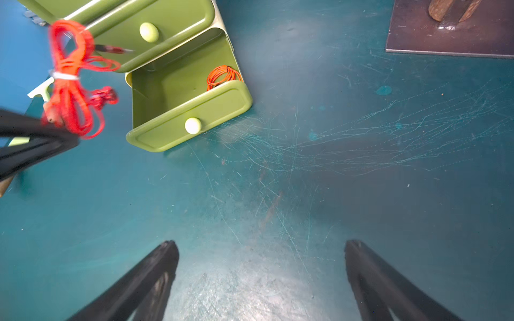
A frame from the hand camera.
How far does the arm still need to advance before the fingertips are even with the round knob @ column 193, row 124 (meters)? 0.204 m
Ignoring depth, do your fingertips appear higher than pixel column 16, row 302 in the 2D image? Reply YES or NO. YES
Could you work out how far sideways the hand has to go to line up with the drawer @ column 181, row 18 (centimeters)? left 11.5 cm
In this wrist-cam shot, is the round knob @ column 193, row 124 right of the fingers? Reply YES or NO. NO
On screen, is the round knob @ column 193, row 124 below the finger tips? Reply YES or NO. NO
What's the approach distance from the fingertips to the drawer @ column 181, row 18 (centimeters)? 25.9 cm
